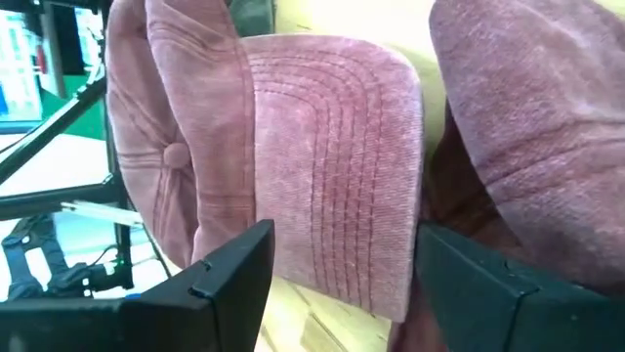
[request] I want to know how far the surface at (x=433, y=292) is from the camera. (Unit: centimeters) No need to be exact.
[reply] 9
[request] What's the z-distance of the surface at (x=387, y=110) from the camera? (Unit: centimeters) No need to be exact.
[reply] 11
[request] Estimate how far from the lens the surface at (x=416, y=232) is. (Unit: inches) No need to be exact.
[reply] 4
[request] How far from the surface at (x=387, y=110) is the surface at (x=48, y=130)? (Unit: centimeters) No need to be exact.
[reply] 64
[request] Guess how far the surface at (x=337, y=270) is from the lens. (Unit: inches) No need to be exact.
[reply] 5
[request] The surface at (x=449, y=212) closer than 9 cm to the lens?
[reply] no
